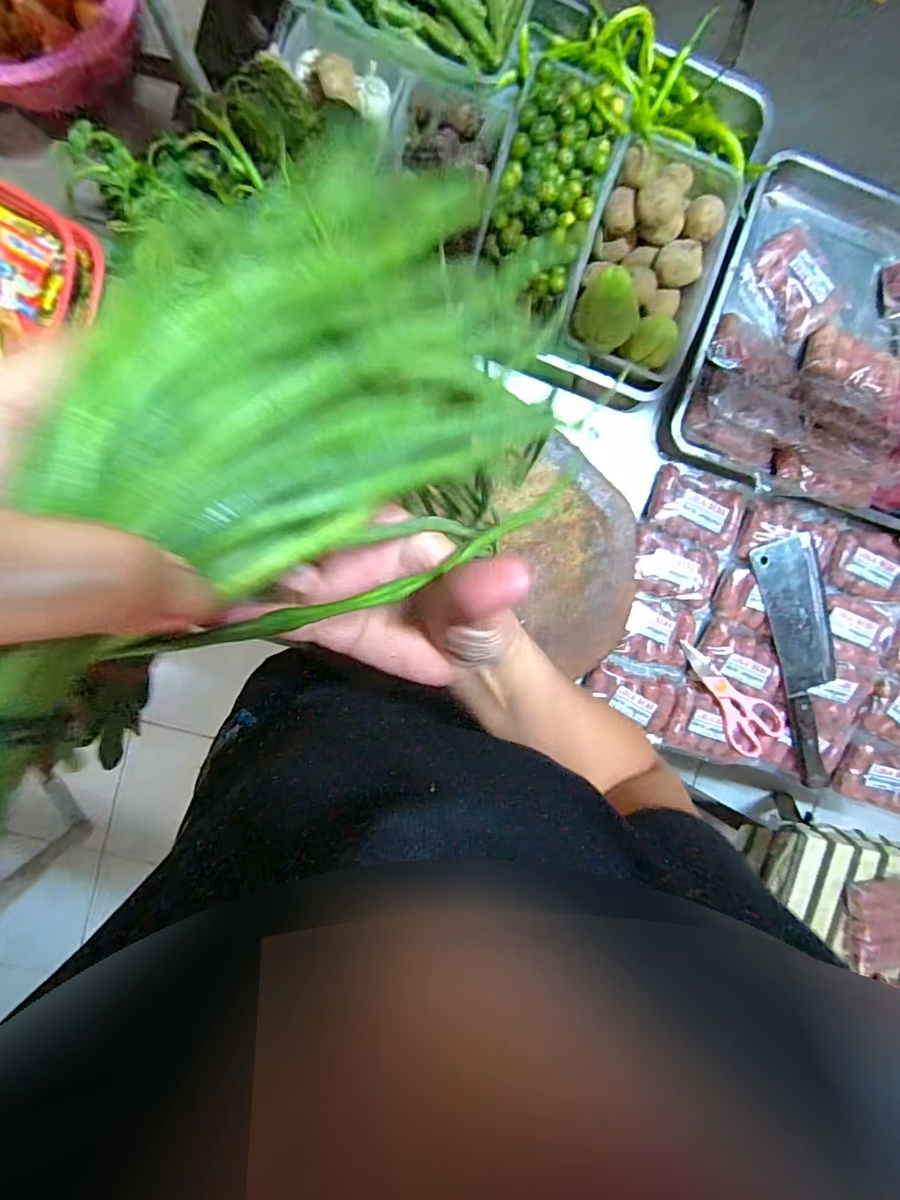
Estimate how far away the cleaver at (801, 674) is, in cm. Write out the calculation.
Endpoints: (767, 542), (824, 786)
True span ≈ 35.9 cm
Span in pixels = √((824 - 767)² + (786 - 542)²) = 251 px
Focal length ≈ 500 px
Depth = focal length · true span / span in pixels = 500 · 35.9 / 251 = 71.5 cm
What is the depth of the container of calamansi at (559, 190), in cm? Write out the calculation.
Endpoints: (604, 86), (530, 308)
True span ≈ 28.5 cm
Span in pixels = √((604 - 530)² + (308 - 86)²) = 234 px
Depth = focal length · true span / span in pixels = 500 · 28.5 / 234 = 60.9 cm
